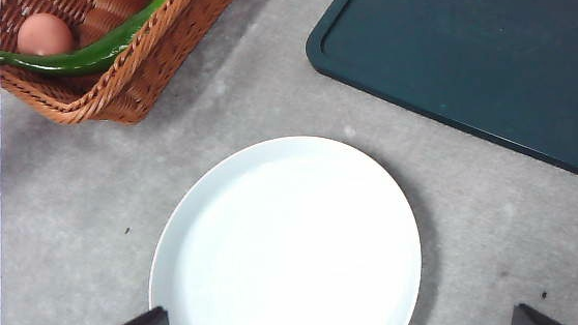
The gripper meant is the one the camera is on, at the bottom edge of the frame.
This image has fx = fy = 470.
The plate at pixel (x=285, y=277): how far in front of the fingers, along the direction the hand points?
17.0cm
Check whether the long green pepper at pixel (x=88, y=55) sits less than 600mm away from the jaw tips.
Yes
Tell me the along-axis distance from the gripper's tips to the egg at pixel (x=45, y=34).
34.0cm
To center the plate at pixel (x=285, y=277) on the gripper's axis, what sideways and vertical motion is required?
Left by 3.7cm; down by 8.4cm
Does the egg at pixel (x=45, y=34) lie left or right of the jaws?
Left
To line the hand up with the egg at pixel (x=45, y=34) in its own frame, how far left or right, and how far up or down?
Left by 26.2cm; up by 6.6cm
